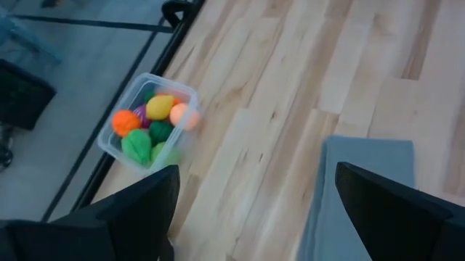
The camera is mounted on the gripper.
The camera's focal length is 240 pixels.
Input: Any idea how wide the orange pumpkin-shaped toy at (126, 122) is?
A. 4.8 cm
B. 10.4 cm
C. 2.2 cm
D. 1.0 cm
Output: A
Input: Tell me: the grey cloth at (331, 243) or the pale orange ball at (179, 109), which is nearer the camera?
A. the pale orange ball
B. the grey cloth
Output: B
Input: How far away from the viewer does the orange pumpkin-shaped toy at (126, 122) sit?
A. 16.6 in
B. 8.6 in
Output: A
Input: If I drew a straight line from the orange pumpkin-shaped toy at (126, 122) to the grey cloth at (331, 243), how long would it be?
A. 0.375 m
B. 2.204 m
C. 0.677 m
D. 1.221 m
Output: A
